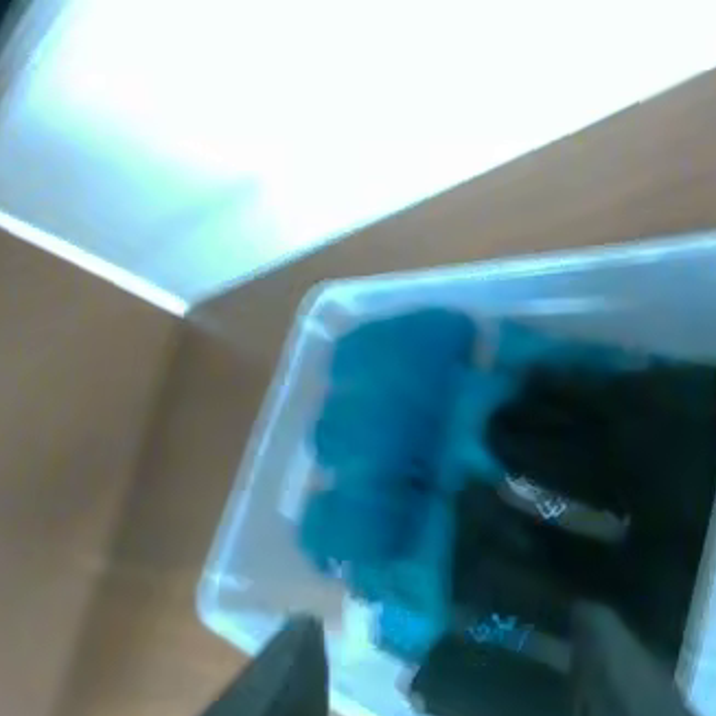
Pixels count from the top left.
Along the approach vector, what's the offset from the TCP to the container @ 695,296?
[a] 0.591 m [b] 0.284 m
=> b
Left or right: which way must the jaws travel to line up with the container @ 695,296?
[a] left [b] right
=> b
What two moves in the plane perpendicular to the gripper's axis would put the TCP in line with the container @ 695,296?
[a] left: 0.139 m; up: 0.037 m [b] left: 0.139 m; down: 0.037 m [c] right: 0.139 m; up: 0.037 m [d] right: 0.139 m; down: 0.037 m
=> d
